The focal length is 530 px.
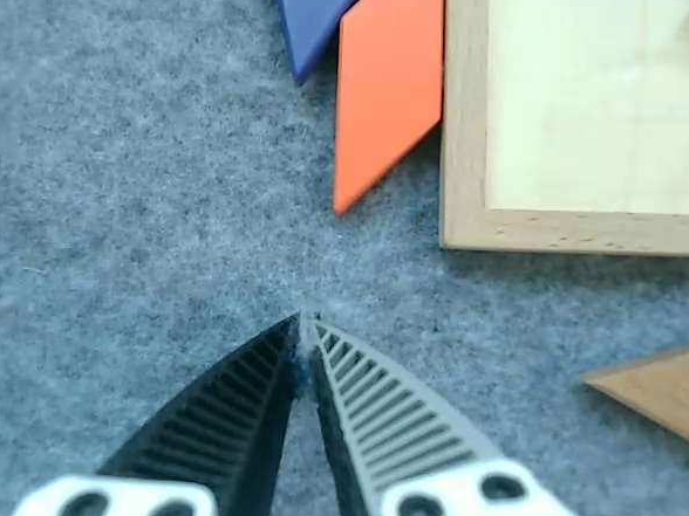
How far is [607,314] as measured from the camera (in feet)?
0.420

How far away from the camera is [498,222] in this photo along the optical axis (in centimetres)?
12.1

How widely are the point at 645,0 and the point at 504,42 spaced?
36mm

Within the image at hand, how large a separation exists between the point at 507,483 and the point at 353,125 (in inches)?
3.22

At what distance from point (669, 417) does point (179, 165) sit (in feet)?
0.419

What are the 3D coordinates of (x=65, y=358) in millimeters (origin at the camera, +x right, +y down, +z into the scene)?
(-70, 25, 132)

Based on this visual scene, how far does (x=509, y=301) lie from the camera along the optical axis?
0.423ft

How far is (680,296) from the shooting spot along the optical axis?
5.02 inches

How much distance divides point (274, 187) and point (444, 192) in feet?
0.138

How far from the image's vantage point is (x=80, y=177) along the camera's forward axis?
0.135 metres

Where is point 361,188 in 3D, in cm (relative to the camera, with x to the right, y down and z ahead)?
(0.4, -1.6, 12.3)

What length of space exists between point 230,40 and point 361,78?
0.038 m

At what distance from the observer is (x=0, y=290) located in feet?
0.438

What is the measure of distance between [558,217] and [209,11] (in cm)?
10.0

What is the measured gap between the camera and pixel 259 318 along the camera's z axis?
13.1cm

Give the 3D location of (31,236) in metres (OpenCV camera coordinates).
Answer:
(-0.080, -0.005, 0.134)

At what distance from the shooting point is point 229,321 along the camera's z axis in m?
0.131

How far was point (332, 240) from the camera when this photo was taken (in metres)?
0.131
